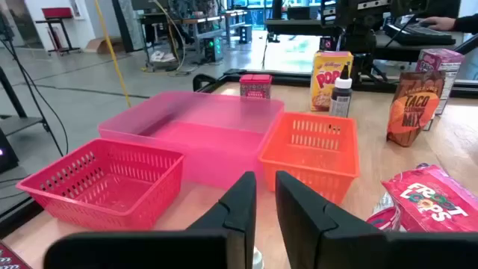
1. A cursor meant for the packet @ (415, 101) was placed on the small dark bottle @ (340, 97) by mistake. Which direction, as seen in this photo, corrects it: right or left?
right
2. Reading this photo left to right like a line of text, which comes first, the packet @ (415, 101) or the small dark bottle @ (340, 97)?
the small dark bottle
